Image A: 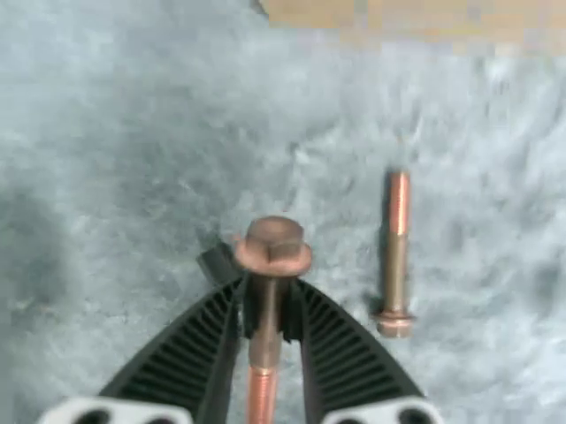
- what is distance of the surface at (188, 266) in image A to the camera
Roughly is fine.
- By my estimate, the surface at (188, 266) in image A is 9 in from the camera.
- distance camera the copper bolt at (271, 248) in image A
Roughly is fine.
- In camera coordinates, the copper bolt at (271, 248) in image A has a depth of 4 in.
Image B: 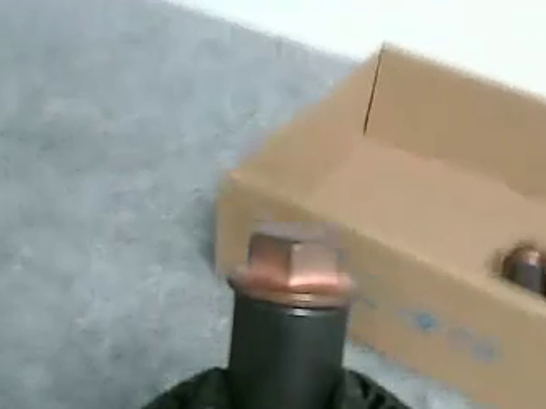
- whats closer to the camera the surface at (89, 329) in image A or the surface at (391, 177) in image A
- Comparing the surface at (89, 329) in image A with the surface at (391, 177) in image A, the nearer to the camera is the surface at (391, 177) in image A.
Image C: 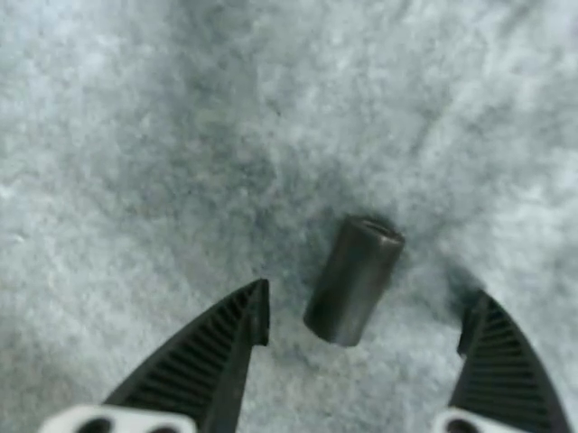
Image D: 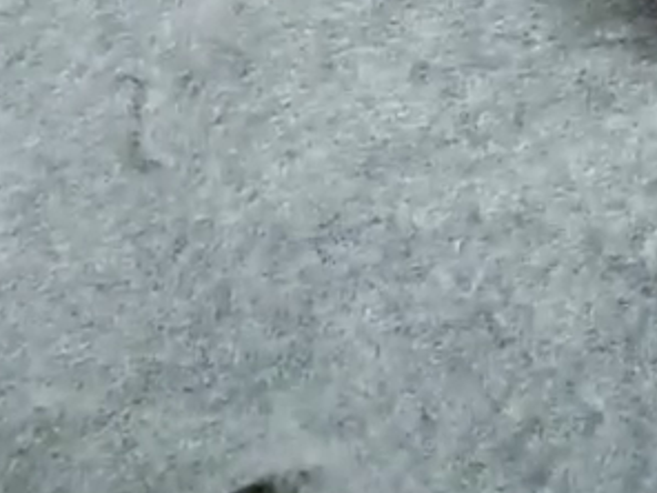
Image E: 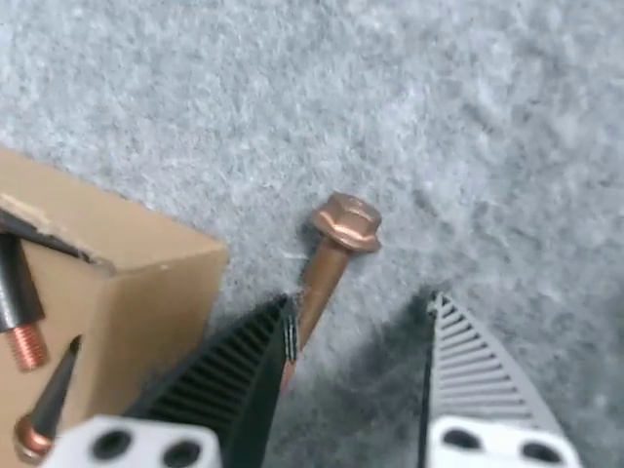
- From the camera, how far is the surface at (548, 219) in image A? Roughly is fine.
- Measured from the camera, the surface at (548, 219) in image A is 7 in away.
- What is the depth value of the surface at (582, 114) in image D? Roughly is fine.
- The depth of the surface at (582, 114) in image D is 10 in.
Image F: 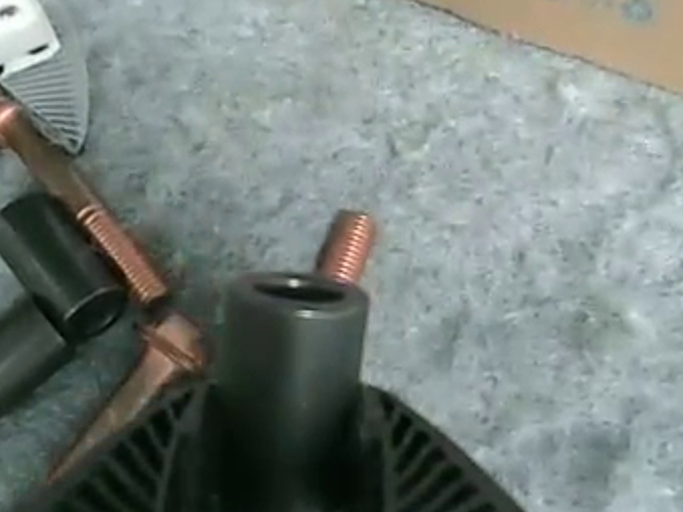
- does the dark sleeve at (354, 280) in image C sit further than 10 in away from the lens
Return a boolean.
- false
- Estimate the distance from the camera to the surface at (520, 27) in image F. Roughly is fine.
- The range from the camera to the surface at (520, 27) in image F is 9 in.
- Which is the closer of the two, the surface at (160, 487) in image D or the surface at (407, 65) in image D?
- Of the surface at (160, 487) in image D and the surface at (407, 65) in image D, the lower depth value goes to the surface at (160, 487) in image D.
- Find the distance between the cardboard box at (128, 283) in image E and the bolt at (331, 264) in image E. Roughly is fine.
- Going straight from the cardboard box at (128, 283) in image E to the bolt at (331, 264) in image E covers 2 in.
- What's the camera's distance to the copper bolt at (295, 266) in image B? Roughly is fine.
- The depth of the copper bolt at (295, 266) in image B is 4 in.
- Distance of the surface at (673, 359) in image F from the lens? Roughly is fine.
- The distance from the camera to the surface at (673, 359) in image F is 8 in.
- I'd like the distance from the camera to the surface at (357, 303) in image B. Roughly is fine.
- The distance from the camera to the surface at (357, 303) in image B is 11 in.
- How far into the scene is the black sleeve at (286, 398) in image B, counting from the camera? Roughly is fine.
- The camera is separated from the black sleeve at (286, 398) in image B by 4 in.
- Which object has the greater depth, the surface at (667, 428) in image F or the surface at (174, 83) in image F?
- Of the surface at (667, 428) in image F and the surface at (174, 83) in image F, the one sitting further away is the surface at (174, 83) in image F.
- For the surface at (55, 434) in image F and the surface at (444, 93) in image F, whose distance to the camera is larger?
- Between the surface at (55, 434) in image F and the surface at (444, 93) in image F, the object deeper in the scene is the surface at (444, 93) in image F.
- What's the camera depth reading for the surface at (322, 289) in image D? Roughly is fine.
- Relative to the camera, the surface at (322, 289) in image D sits at a depth of 9 in.
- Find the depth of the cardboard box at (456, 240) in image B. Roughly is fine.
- Measured from the camera, the cardboard box at (456, 240) in image B is 13 in away.
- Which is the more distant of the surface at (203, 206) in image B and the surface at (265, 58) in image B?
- Between the surface at (203, 206) in image B and the surface at (265, 58) in image B, the one lying at greater depth is the surface at (265, 58) in image B.
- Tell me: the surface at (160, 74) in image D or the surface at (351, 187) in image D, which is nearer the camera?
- Of the surface at (160, 74) in image D and the surface at (351, 187) in image D, the camera is closer to the surface at (351, 187) in image D.
